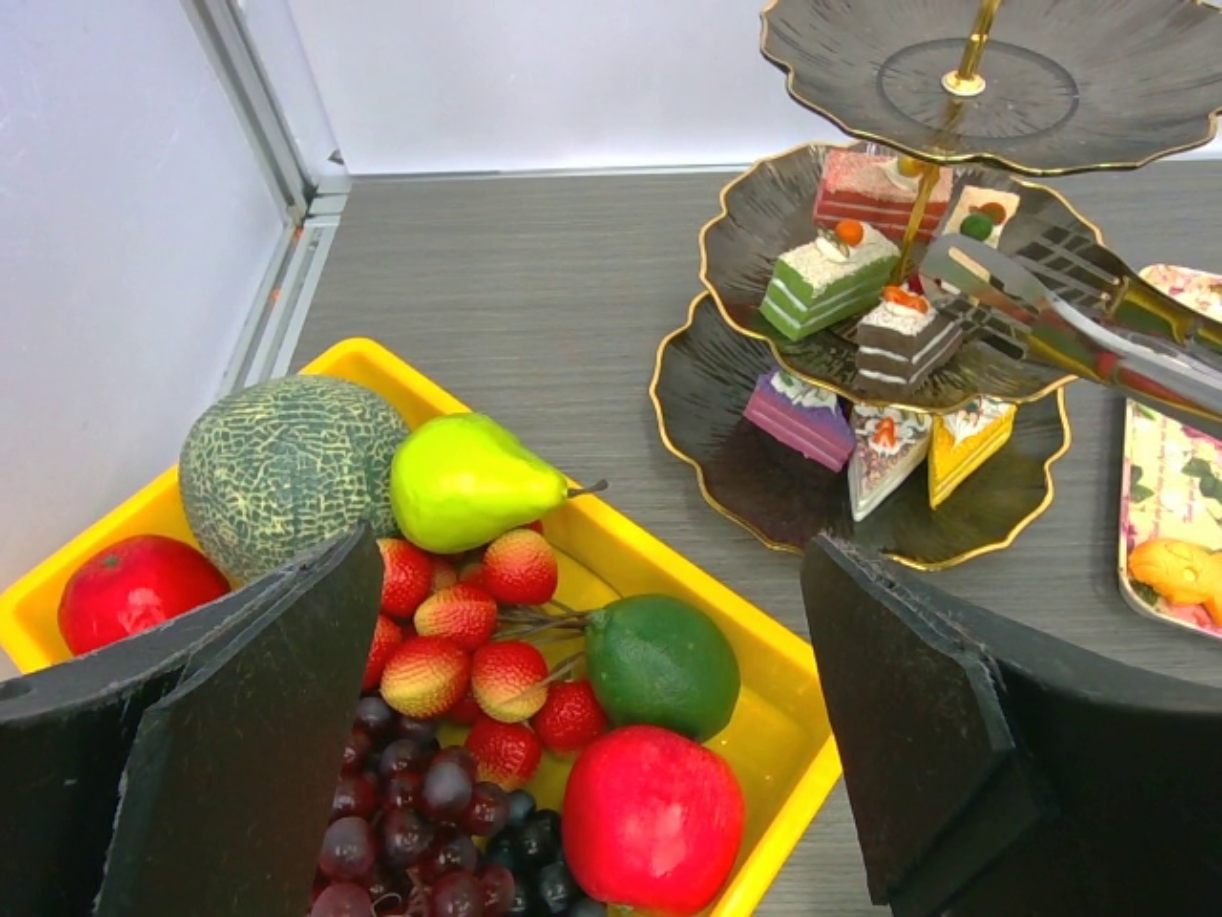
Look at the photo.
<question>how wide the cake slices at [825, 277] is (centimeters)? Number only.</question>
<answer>4.1</answer>
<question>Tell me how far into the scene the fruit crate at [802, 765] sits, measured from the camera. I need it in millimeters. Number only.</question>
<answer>345</answer>
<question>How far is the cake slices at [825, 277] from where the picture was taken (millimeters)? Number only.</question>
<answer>338</answer>
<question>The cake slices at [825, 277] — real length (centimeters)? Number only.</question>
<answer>6.9</answer>
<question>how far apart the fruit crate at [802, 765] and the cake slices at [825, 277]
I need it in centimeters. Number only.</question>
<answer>22.3</answer>
